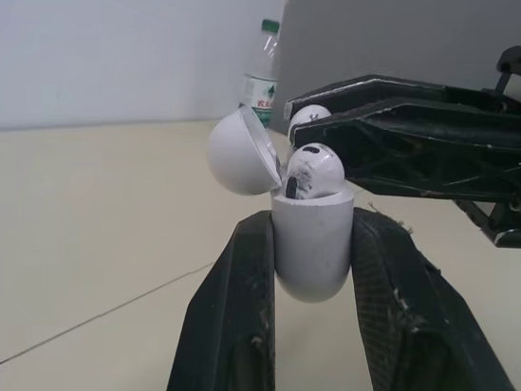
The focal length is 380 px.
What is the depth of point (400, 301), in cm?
6.2
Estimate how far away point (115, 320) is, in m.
0.251
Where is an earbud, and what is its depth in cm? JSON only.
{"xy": [314, 171], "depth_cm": 8.3}
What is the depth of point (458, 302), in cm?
6.4
